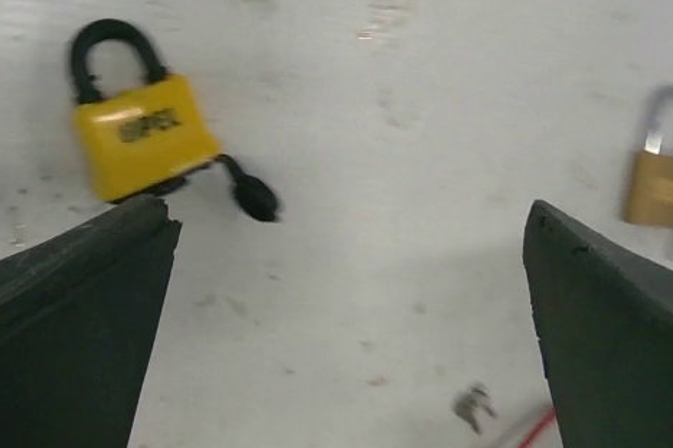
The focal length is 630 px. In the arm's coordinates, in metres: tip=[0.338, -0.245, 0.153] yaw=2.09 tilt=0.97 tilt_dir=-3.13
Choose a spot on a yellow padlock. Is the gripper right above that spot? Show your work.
Yellow padlock: pixel (149, 141)
Where the gripper would land: (191, 163)
Offset right in the picture ≈ -0.016 m
Offset up in the picture ≈ 0.009 m
Picture right, in the arm's axes = (cos(yaw), sin(yaw)) = (cos(2.09), sin(2.09)) = (-0.496, 0.868)
Picture up, in the arm's axes = (-sin(yaw), cos(yaw)) = (-0.868, -0.496)
Move = offset right × picture right + offset up × picture up = -0.016 × (-0.496, 0.868) + 0.009 × (-0.868, -0.496) = (0.000, -0.018) m
Goal = tip + move = (0.338, -0.245) + (0.000, -0.018) = (0.338, -0.263) m
Length of the move = √(0.000² + (-0.018)²) = 0.018 m
Lined up (within 0.02 m)? 0.018 < 0.02, so yes
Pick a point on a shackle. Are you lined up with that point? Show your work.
Shackle: pixel (105, 29)
Where the gripper would land: (191, 163)
Offset right in the picture ≈ -0.025 m
Offset up in the picture ≈ 0.051 m
Picture right, in the arm's axes = (cos(yaw), sin(yaw)) = (cos(2.09), sin(2.09)) = (-0.496, 0.868)
Picture up, in the arm's axes = (-sin(yaw), cos(yaw)) = (-0.868, -0.496)
Move = offset right × picture right + offset up × picture up = -0.025 × (-0.496, 0.868) + 0.051 × (-0.868, -0.496) = (-0.032, -0.047) m
Goal = tip + move = (0.338, -0.245) + (-0.032, -0.047) = (0.306, -0.292) m
Length of the move = √((-0.032)² + (-0.047)²) = 0.057 m
Lined up (within 0.02 m)? 0.057 ≥ 0.02, so no
